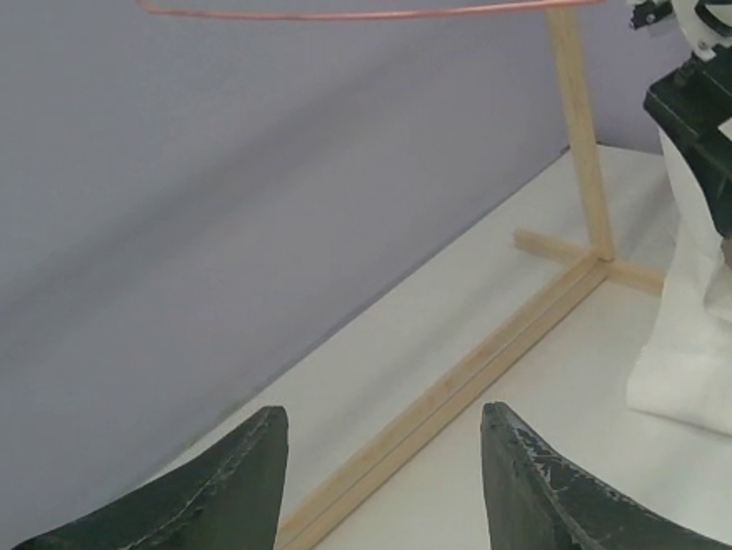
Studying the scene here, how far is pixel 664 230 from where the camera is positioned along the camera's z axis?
73.3 centimetres

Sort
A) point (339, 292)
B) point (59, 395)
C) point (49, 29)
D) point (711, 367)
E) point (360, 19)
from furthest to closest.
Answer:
point (339, 292), point (360, 19), point (59, 395), point (49, 29), point (711, 367)

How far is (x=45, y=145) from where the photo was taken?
2.040 ft

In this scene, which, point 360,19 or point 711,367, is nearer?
point 711,367

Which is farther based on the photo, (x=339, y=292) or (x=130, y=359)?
(x=339, y=292)

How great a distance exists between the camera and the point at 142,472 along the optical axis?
758 mm

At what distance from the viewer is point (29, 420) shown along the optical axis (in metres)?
0.68

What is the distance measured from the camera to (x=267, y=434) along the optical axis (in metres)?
0.12

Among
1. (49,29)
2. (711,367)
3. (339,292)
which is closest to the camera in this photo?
(711,367)

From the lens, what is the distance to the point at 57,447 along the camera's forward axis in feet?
2.29

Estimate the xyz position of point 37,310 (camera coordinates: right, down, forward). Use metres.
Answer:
(-0.318, 0.036, 0.654)

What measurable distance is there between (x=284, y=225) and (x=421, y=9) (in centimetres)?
31.4

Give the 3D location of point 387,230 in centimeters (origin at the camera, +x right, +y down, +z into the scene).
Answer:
(3.0, -5.8, 86.5)

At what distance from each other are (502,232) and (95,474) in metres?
0.57

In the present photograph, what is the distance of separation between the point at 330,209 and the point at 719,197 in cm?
48.0

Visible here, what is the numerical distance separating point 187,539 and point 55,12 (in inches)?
24.88

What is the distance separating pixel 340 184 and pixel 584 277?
313 millimetres

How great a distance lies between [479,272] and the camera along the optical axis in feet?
2.63

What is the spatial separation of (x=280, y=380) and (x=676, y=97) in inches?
20.77

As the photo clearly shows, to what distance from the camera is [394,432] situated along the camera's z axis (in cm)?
59.5

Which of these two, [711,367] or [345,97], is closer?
[711,367]

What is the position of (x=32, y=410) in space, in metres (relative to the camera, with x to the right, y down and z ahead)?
(-0.336, 0.138, 0.674)

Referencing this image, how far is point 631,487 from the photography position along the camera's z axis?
1.609 feet
